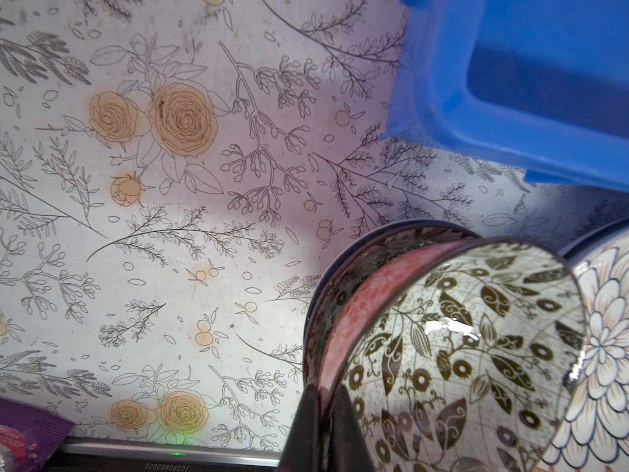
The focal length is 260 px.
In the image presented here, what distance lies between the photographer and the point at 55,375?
200 millimetres

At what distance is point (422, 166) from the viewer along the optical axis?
0.578 feet

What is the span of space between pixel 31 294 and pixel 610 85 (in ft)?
1.31

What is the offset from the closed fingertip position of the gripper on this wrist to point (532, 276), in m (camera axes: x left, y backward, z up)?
(-0.086, -0.012, 0.040)

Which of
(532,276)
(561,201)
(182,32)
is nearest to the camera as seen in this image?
(532,276)

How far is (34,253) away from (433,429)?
267 mm

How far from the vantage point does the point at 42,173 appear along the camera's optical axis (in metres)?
0.17

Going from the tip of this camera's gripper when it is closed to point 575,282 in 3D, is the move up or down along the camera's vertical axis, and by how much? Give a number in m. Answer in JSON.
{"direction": "up", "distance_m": 0.039}

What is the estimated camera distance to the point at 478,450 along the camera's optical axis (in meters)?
0.12

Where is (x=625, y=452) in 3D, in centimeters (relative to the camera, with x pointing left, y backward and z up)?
(-24.9, -19.1, -16.1)

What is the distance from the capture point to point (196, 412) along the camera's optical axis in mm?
210

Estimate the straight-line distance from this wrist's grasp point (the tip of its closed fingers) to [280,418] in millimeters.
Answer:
151

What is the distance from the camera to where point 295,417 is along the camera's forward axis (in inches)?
2.97

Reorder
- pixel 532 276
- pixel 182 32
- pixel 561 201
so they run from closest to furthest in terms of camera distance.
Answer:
pixel 532 276 < pixel 182 32 < pixel 561 201

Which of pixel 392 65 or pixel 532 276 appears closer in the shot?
pixel 532 276

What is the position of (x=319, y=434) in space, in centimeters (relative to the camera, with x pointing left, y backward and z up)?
(-0.2, -7.6, -5.5)

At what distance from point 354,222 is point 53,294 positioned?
211 millimetres

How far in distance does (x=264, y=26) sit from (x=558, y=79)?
0.597 ft

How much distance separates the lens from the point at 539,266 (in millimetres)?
97

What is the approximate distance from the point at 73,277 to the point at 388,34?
0.25 m

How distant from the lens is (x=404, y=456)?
12.8cm

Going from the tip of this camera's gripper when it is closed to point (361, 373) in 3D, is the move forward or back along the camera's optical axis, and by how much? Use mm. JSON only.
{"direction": "forward", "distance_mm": 50}

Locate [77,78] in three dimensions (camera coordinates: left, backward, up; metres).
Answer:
(0.136, -0.163, 0.084)

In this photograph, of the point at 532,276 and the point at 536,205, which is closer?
the point at 532,276

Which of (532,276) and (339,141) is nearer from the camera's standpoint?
(532,276)

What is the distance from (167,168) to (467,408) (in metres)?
0.22

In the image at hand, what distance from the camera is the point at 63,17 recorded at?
0.16 meters
